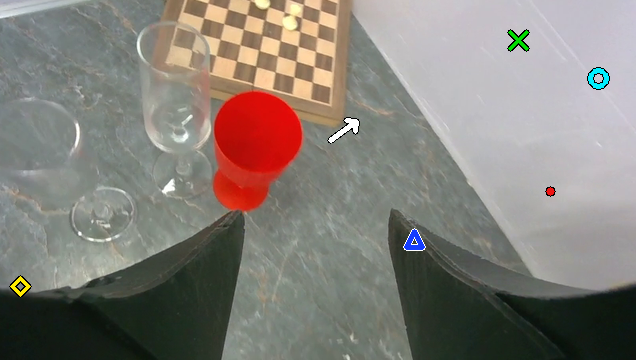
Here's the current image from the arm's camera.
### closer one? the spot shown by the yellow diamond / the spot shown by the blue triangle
The spot shown by the blue triangle.

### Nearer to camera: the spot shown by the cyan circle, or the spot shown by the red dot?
The spot shown by the cyan circle.

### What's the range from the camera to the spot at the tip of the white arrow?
Approx. 56 cm.

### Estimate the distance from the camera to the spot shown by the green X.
Approx. 45 cm.

